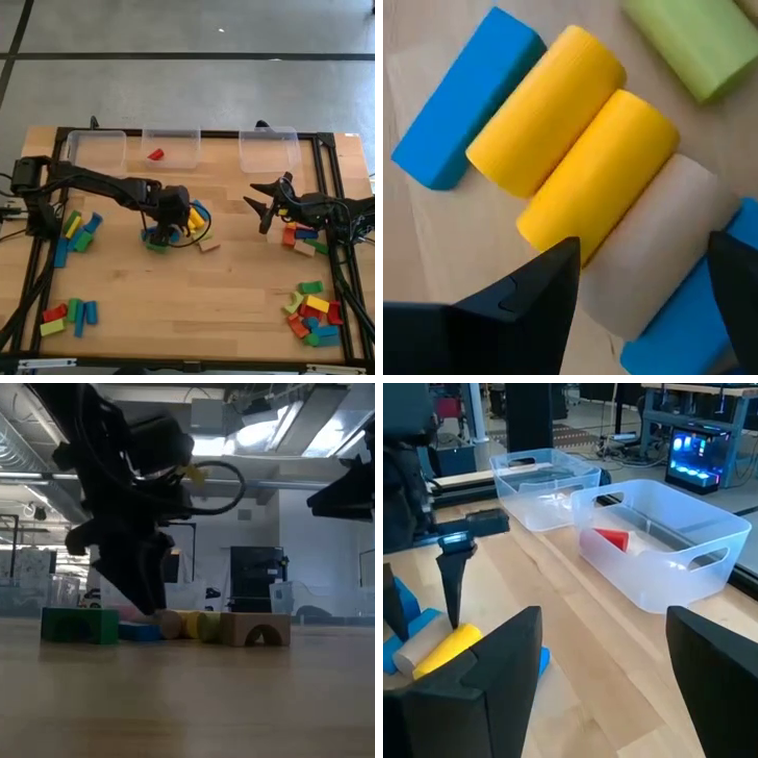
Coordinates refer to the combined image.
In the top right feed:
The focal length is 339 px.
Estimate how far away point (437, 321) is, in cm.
3.4
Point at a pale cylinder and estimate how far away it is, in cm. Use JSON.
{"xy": [656, 246], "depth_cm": 10.9}
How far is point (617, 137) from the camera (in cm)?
10.9
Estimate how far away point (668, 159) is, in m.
0.12
